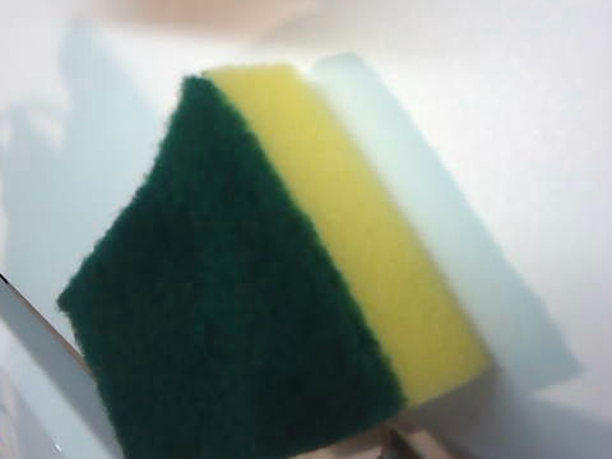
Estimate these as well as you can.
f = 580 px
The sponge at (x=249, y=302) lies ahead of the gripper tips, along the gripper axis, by 2.4 cm.
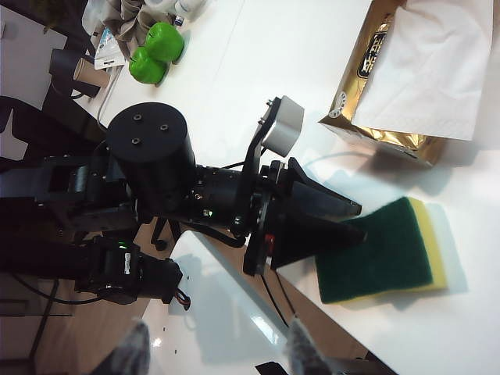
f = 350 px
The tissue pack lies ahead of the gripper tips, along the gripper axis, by 22.0 cm.
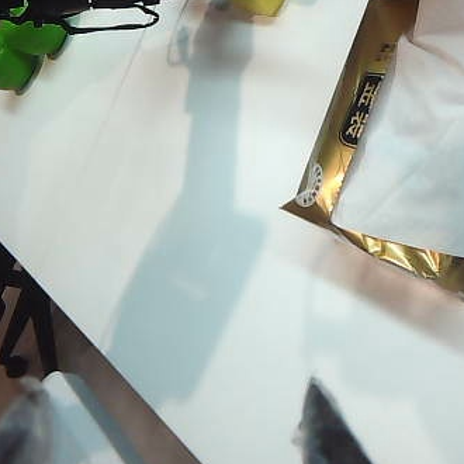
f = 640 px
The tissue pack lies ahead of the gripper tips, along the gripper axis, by 20.6 cm.
